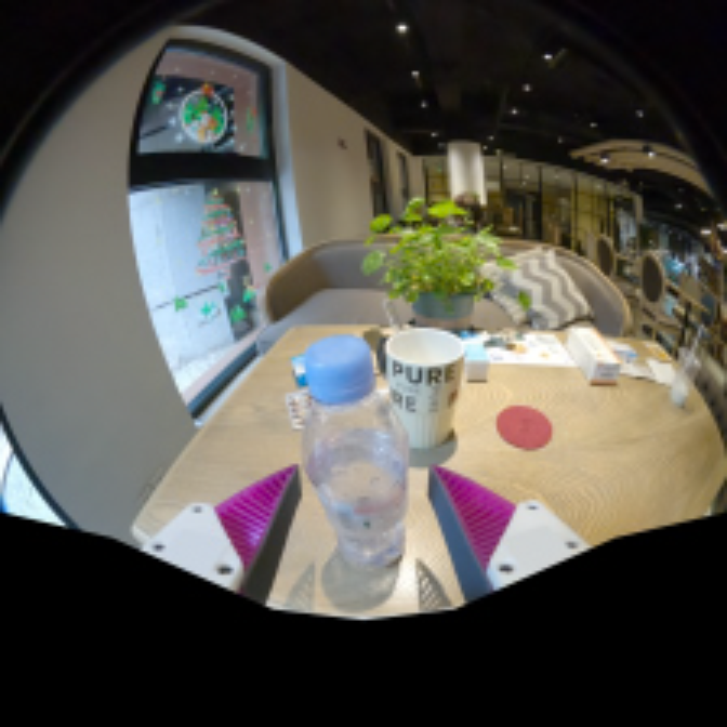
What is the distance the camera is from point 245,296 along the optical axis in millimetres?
1433

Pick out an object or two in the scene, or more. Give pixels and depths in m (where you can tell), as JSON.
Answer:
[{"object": "worktop", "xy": [602, 455]}, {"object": "paper cup", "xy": [423, 387], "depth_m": 0.293}, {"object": "capped water bottle", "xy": [352, 472]}]

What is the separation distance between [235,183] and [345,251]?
0.76 m

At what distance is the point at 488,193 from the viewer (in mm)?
4472

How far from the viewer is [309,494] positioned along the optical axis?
299mm

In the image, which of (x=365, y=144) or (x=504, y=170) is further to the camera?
(x=504, y=170)

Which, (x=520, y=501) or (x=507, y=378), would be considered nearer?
(x=520, y=501)

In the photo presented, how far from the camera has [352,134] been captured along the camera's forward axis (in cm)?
236.0

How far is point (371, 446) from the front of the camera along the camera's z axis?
0.13m

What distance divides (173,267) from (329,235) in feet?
4.75

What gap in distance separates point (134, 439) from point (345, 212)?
2.48 meters

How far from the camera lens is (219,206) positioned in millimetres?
1113

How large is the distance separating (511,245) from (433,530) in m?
1.54

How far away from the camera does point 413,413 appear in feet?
1.04

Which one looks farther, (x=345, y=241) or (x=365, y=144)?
(x=365, y=144)

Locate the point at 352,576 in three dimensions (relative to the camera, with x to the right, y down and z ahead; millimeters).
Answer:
(-12, 201, 209)

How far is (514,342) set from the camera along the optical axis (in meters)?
0.57

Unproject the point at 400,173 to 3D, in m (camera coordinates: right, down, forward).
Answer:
(0.674, -3.578, 4.493)
